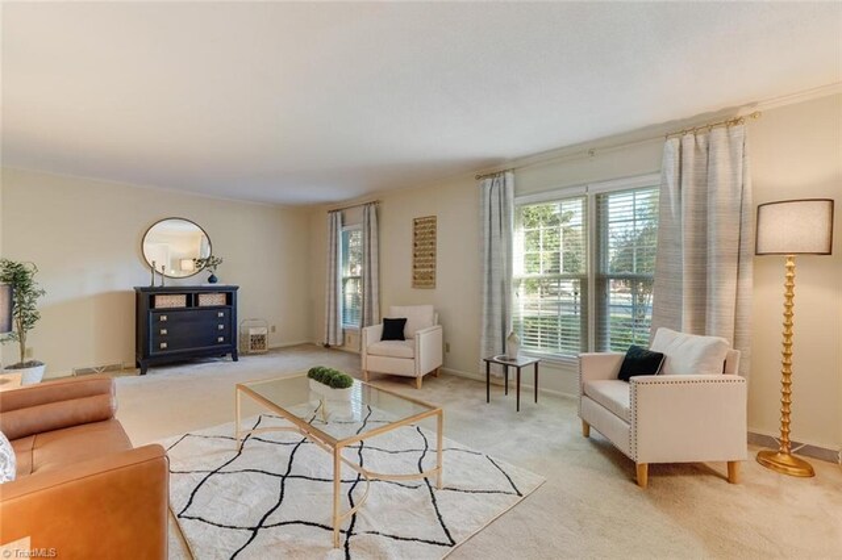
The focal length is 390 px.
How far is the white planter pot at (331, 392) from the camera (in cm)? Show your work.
Edge pixels: (309, 389), (353, 395)
True size ≈ 26.0 cm
Size in pixels = √((353 − 309)² + (395 − 389)²) = 44 px
Distance = focal length × true size / size in pixels = 390 × 26.0 / 44 = 230.5 cm
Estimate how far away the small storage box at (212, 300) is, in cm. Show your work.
Edge pixels: (198, 300), (226, 299)
True size ≈ 37.0 cm
Size in pixels = √((226 − 198)² + (300 − 299)²) = 28 px
Distance = focal length × true size / size in pixels = 390 × 37.0 / 28 = 515.4 cm
